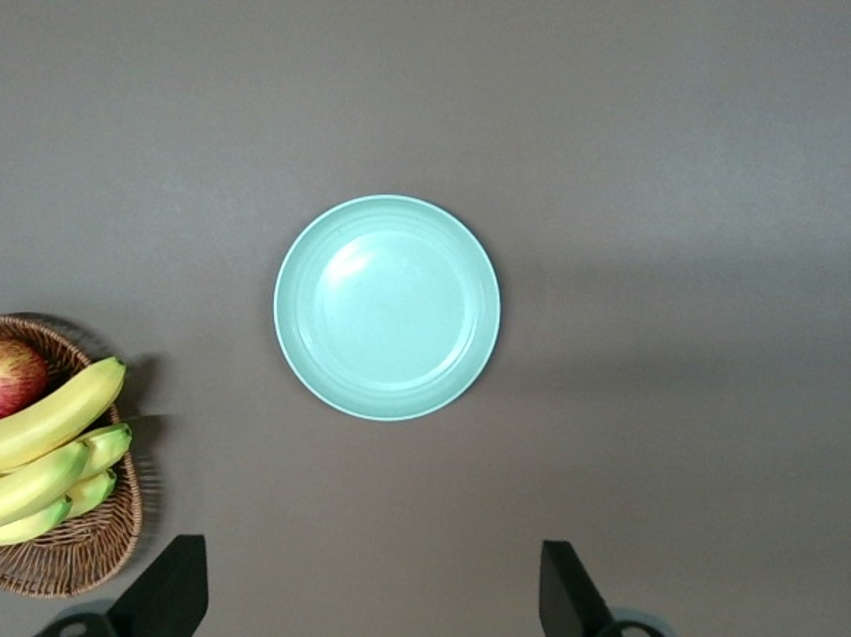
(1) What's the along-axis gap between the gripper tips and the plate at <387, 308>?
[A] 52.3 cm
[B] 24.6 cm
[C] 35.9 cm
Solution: C
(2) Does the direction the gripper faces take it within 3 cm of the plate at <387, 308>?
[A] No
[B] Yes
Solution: A
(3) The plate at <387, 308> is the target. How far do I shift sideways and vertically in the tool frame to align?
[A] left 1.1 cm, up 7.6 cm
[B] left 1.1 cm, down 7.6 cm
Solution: A
